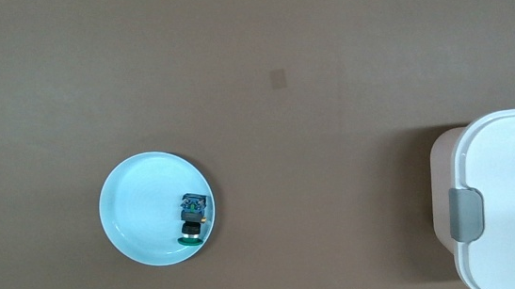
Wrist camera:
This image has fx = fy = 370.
The span of the light blue plate near column 144, row 191 from edge to edge is 185 millimetres.
From the lens, the light blue plate near column 144, row 191 is about 590 millimetres away.
